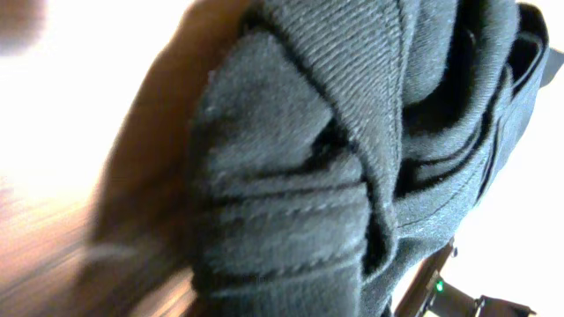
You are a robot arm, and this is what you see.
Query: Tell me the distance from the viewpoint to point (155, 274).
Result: Somewhere near 7.3 centimeters.
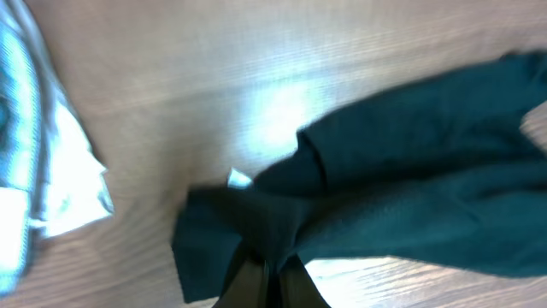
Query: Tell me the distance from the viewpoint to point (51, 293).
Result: Somewhere near 27.1 centimeters.
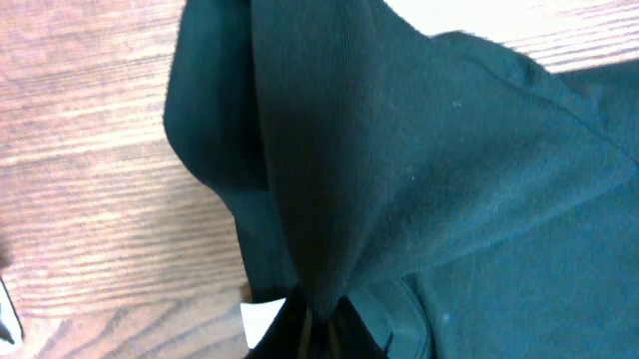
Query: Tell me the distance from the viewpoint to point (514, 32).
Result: Somewhere near 17.1 centimeters.
